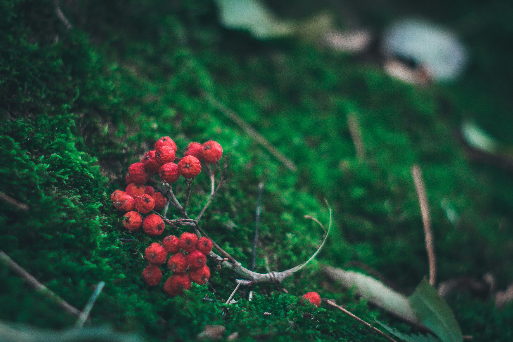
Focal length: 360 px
Question: How far are the cluster of red berries at pixel x=178, y=262 and the point at x=37, y=262 from each other (inches)?
Answer: 1.8

Question: How far apart are the point at x=13, y=239 and the point at x=63, y=275 in real space, point to point (inches)?
Answer: 0.8

Question: Give the depth of the cluster of red berries at pixel x=178, y=262 relative to the camera. Give it in inches.
Answer: 5.1

Question: Give me the depth of the point at x=37, y=262. Give it in inches.
Answer: 4.7

